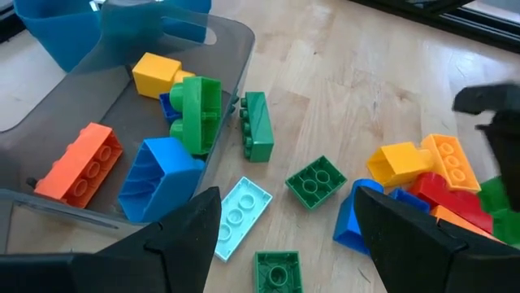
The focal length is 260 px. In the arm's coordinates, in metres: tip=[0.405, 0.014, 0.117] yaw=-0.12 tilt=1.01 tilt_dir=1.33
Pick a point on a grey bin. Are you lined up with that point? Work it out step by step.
Grey bin: pixel (49, 106)
Where the gripper would land if it went straight down: (247, 266)
Gap right in the picture: about -0.162 m
Gap up in the picture: about 0.095 m
Picture right, in the arm's axes = (cos(yaw), sin(yaw)) = (cos(-0.12), sin(-0.12)) = (0.993, -0.120)
Picture up, in the arm's axes = (-sin(yaw), cos(yaw)) = (0.120, 0.993)
Move = gap right * picture right + gap up * picture up = -0.162 * (0.993, -0.120) + 0.095 * (0.120, 0.993) = (-0.149, 0.114) m
Target = tip + move = (0.405, 0.014) + (-0.149, 0.114) = (0.256, 0.128) m
Length of the move = sqrt((-0.149)^2 + 0.114^2) = 0.188 m
Lined up (within 0.02 m)? 0.188 >= 0.02, so no
